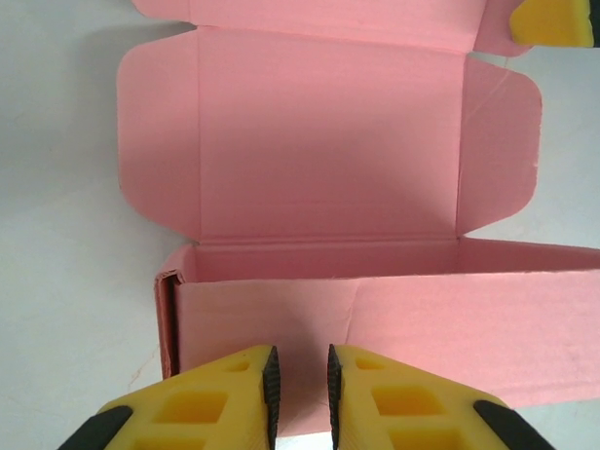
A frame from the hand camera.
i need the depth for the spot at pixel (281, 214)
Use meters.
0.190
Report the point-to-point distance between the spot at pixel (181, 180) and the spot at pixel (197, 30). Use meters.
0.070
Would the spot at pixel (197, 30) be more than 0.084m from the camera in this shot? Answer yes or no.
Yes.
